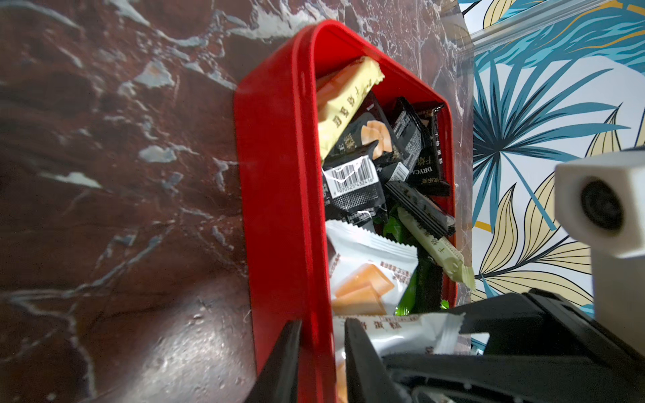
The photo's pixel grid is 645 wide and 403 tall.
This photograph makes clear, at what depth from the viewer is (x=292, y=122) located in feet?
0.287

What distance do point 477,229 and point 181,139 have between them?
0.671 meters

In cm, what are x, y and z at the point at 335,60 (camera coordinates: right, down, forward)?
(0.7, -6.9, 11.9)

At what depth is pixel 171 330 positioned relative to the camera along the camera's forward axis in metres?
0.100

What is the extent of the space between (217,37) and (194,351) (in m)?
0.146

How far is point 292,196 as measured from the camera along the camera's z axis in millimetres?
92

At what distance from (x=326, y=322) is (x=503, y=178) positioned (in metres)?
0.643

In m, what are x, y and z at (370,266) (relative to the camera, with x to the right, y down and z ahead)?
(0.024, 0.030, 0.111)

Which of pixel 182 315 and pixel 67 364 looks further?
pixel 182 315

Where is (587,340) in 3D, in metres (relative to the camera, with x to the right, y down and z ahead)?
(0.113, 0.056, 0.096)

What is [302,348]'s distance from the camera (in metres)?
0.094

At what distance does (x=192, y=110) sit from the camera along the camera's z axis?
0.354 feet

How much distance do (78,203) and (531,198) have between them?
0.708m

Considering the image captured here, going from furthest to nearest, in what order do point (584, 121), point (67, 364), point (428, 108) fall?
point (584, 121) → point (428, 108) → point (67, 364)

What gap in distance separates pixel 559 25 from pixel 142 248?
0.814 metres

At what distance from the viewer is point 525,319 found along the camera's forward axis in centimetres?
11.1

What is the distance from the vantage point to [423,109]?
200 mm

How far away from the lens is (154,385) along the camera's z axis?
95 millimetres

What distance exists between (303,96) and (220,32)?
7.3 centimetres

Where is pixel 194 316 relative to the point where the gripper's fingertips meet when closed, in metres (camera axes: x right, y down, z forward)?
(-0.061, 0.001, 0.012)

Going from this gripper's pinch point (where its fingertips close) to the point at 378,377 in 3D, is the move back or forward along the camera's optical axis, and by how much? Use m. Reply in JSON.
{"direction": "back", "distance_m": 0.032}

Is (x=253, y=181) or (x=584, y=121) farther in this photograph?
(x=584, y=121)

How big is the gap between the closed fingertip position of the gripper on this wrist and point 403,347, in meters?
0.040

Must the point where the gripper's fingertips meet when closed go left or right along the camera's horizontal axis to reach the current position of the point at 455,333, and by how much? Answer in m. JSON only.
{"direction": "right", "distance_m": 0.065}

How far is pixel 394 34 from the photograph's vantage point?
25.7cm

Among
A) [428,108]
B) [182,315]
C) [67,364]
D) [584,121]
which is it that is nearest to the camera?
[67,364]

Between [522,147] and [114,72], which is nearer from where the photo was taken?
[114,72]
